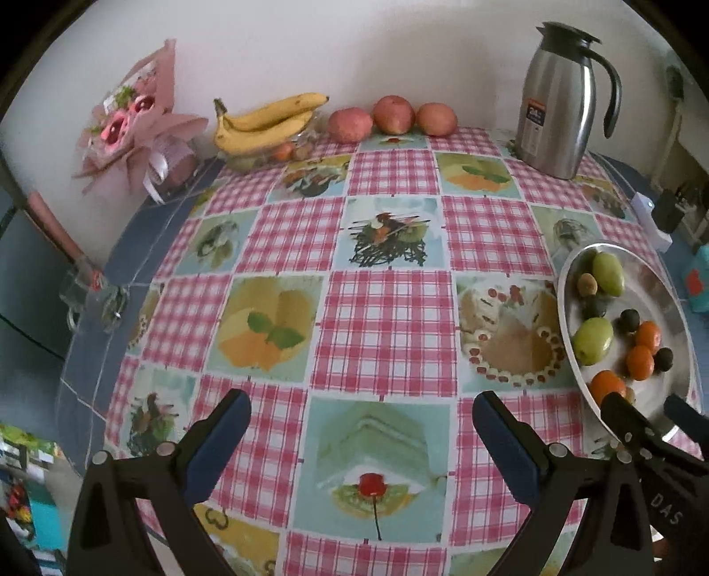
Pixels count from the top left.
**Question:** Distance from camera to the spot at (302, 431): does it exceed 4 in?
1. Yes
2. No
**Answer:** 1. Yes

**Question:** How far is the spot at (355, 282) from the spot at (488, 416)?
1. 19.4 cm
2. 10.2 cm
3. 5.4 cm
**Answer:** 1. 19.4 cm

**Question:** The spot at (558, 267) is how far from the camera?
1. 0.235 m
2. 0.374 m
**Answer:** 1. 0.235 m

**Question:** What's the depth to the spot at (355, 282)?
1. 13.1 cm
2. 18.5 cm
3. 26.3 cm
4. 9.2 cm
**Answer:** 3. 26.3 cm

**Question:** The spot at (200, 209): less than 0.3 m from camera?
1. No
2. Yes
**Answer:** 1. No

